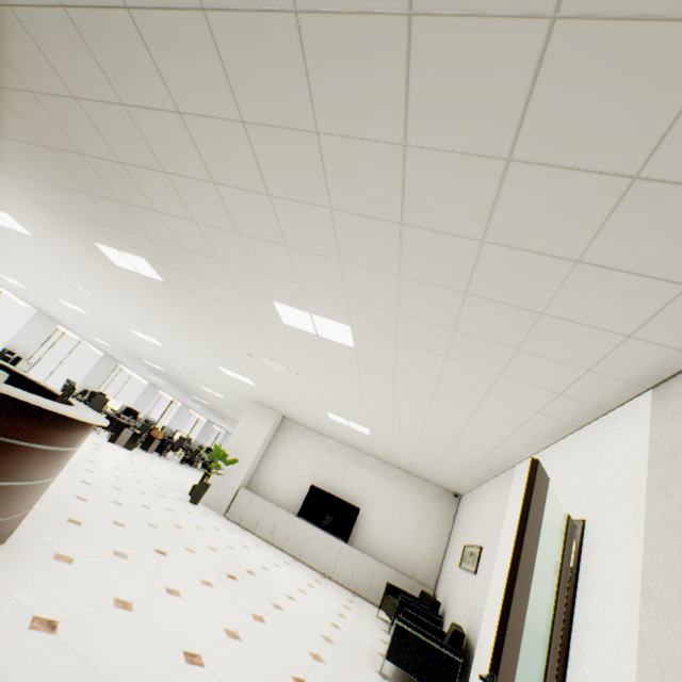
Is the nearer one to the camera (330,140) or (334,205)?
(330,140)

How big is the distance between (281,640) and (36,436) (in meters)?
3.16

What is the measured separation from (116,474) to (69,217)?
5.51 metres

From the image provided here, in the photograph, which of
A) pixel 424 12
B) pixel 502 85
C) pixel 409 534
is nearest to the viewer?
pixel 424 12

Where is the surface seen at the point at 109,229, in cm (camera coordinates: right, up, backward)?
(-286, 138, -421)

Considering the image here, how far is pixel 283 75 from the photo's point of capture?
1687 mm

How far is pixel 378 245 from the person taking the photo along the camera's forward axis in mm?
2404

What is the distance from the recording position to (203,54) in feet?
5.84

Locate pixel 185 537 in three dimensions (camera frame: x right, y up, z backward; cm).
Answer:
(-248, -315, -546)

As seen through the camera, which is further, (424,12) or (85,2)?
(85,2)

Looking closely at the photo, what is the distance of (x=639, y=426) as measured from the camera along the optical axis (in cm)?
241

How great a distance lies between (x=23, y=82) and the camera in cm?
258

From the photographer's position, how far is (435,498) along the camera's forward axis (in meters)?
8.85

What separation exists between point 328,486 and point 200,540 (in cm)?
417

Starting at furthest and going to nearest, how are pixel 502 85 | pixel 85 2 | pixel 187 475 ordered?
pixel 187 475 > pixel 85 2 > pixel 502 85

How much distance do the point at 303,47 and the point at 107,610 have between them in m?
3.93

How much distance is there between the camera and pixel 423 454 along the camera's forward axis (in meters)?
6.86

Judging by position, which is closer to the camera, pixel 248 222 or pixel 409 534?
pixel 248 222

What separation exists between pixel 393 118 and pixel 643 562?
2780 mm

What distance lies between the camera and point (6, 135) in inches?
132

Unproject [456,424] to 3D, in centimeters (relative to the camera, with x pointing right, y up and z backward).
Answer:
(158, -115, -467)

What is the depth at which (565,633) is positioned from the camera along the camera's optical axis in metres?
2.41

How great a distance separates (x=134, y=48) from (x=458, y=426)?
15.9ft
